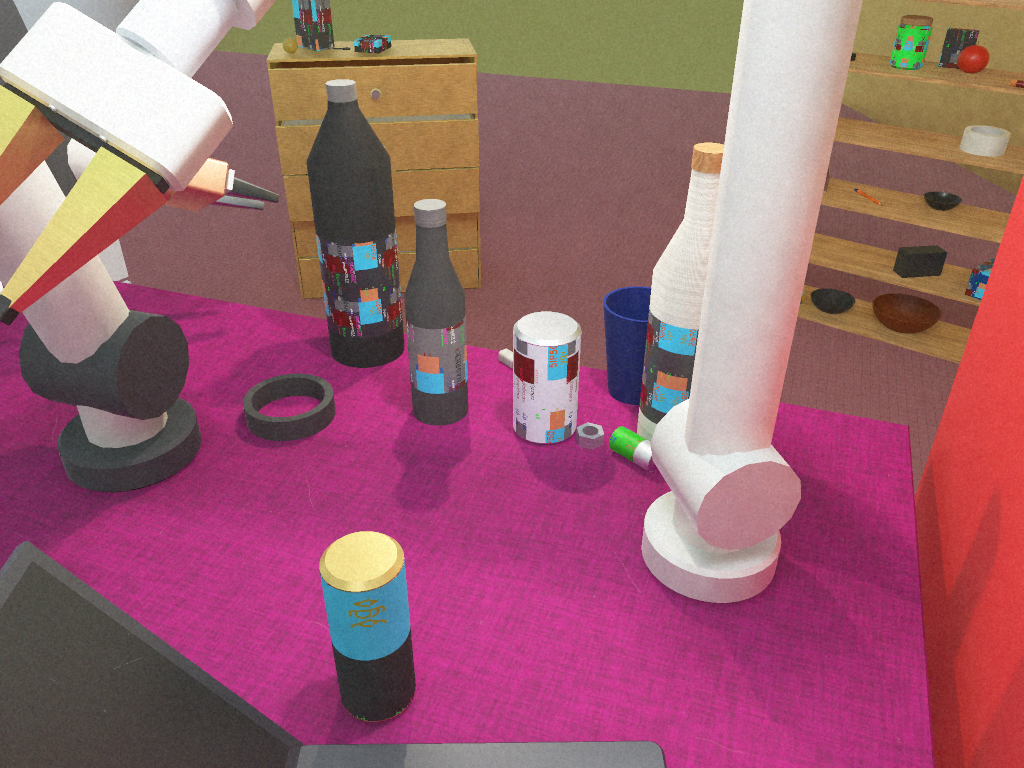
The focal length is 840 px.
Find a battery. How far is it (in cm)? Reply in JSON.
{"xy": [632, 448], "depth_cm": 81.2}
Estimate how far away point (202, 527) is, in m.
0.746
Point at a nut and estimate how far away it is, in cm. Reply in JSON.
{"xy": [590, 436], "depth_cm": 84.0}
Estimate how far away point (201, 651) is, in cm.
63.0
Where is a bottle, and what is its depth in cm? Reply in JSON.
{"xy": [355, 234], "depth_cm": 88.9}
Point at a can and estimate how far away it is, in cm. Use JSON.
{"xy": [369, 624], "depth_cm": 52.4}
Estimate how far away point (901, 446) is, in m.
0.850
